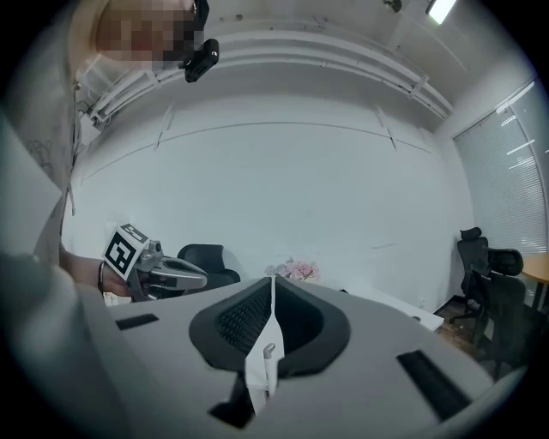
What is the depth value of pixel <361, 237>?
809 mm.
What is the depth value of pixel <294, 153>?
872 mm.
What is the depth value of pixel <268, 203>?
828 mm.
